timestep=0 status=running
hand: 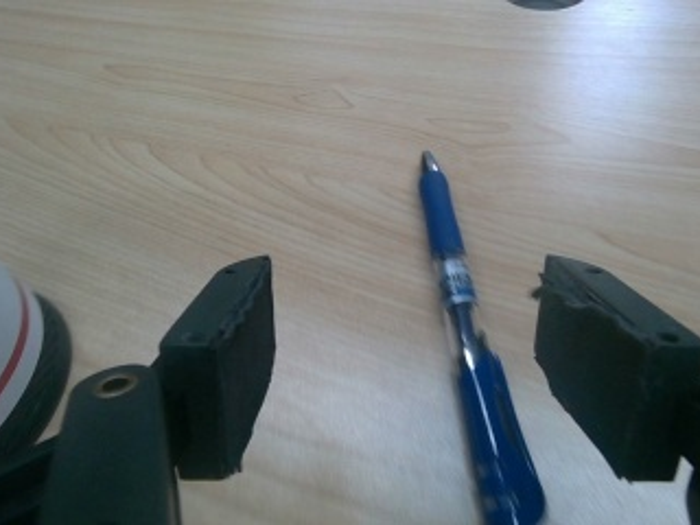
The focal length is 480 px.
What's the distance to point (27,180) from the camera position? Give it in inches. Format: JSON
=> {"answer_in": 8.9}
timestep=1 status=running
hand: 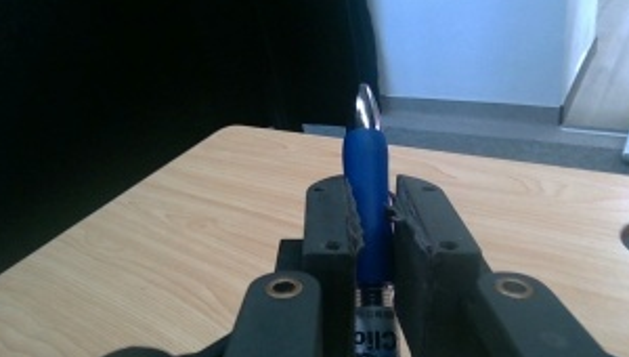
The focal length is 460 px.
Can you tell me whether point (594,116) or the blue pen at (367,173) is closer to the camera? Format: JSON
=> {"answer": "blue pen at (367,173)"}
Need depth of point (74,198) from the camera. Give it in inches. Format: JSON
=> {"answer_in": 46.1}
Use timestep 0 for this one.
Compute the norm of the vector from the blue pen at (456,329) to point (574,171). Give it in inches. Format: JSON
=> {"answer_in": 3.6}
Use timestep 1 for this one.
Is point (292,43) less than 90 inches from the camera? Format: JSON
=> {"answer": true}
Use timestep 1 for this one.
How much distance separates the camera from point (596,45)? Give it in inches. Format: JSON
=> {"answer_in": 85.6}
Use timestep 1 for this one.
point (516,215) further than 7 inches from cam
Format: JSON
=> {"answer": true}
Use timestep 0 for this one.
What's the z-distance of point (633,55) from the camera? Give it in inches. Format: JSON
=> {"answer_in": 9.0}
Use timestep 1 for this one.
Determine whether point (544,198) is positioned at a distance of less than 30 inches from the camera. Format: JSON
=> {"answer": true}
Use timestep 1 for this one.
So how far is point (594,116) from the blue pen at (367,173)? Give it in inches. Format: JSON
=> {"answer_in": 74.5}
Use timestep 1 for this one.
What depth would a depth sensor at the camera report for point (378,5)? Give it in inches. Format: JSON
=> {"answer_in": 74.3}
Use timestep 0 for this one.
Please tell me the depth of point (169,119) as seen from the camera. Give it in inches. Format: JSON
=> {"answer_in": 9.5}
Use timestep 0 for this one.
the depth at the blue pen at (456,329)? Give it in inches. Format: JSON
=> {"answer_in": 5.7}
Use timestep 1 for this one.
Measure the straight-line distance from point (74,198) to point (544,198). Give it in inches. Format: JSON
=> {"answer_in": 44.1}
